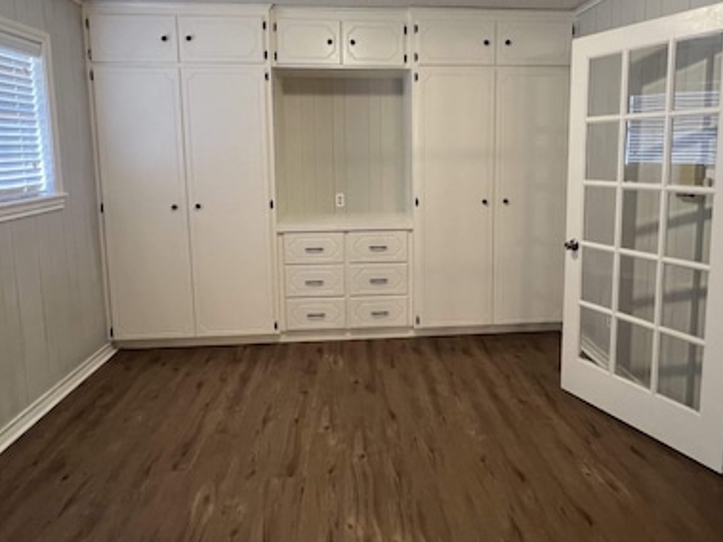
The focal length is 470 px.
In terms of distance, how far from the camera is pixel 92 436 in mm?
2666

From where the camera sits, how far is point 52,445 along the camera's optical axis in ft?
8.54

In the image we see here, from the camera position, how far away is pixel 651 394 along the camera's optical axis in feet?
7.65

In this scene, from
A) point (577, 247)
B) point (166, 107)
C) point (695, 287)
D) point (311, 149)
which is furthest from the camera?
point (311, 149)

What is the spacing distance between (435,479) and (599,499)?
0.67 m

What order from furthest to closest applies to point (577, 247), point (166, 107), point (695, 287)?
point (166, 107), point (577, 247), point (695, 287)

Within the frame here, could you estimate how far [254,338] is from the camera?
370 cm

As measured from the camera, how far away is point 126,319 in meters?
3.59

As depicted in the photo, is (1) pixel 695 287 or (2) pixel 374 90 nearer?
(1) pixel 695 287

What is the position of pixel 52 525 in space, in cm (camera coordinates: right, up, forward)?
(-117, -94, 209)

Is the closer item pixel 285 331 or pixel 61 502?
pixel 61 502

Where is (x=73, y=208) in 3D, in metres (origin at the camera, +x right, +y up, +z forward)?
(-1.79, 0.43, 3.11)

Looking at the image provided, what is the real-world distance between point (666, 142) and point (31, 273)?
11.0 feet

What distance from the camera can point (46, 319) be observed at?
9.57 feet

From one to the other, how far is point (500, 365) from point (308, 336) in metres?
1.42

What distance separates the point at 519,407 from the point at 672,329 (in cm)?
90

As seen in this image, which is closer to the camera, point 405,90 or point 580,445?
point 580,445

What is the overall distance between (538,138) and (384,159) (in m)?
1.25

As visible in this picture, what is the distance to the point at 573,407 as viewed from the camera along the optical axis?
267 centimetres

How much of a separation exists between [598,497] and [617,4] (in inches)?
106

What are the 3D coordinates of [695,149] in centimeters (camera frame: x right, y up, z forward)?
(152, 55, 195)

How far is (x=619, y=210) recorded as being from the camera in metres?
2.33

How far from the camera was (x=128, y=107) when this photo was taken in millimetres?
3202
